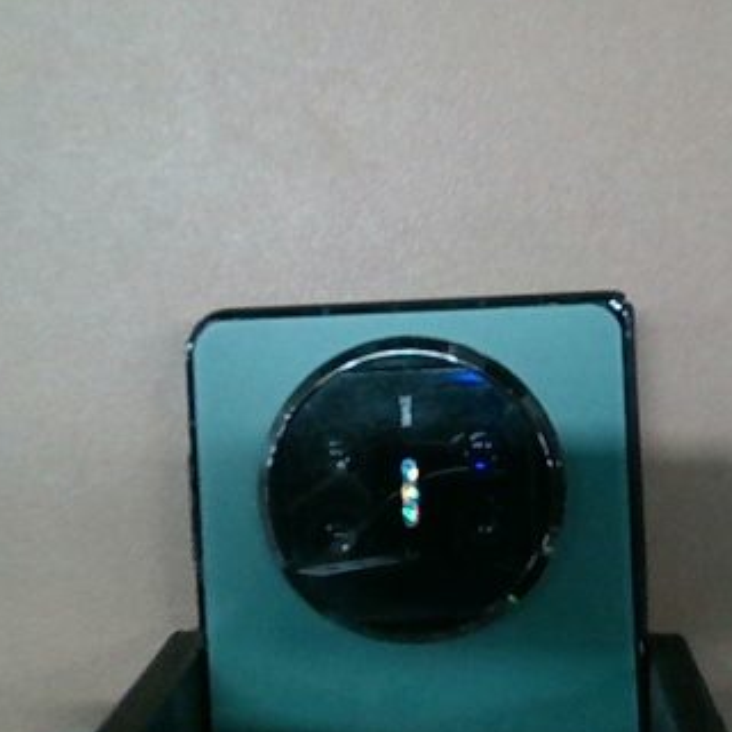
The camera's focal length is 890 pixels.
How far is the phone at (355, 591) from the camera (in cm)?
13.5
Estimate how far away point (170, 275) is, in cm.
15.1
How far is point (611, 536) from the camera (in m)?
0.132
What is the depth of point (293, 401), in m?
0.131
